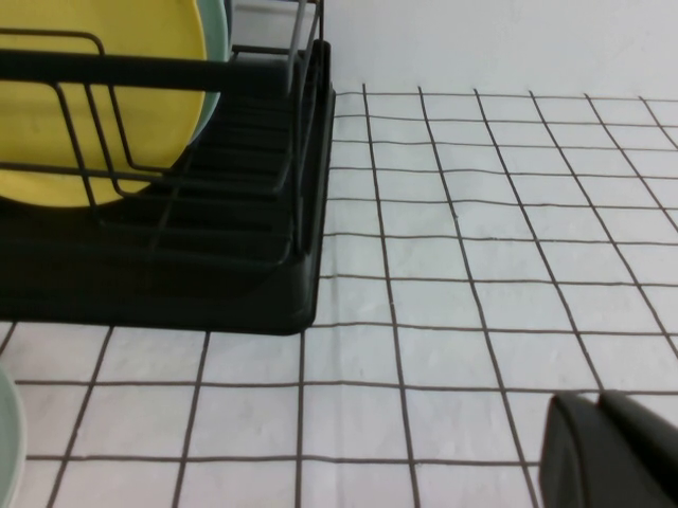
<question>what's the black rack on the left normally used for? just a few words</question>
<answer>holding and drying dishes</answer>
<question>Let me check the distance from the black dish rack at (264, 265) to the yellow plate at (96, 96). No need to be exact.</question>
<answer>0.14 m.</answer>
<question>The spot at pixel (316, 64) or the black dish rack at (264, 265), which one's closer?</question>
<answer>The black dish rack at (264, 265).</answer>
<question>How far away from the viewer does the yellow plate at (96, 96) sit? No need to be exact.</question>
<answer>0.37 m.</answer>
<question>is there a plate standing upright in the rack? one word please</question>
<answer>yes</answer>
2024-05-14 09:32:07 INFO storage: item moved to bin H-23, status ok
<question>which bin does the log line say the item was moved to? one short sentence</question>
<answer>the item was moved to bin H-23.</answer>
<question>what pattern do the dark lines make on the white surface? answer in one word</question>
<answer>grid</answer>
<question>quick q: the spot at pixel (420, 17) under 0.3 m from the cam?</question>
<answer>Nope.</answer>
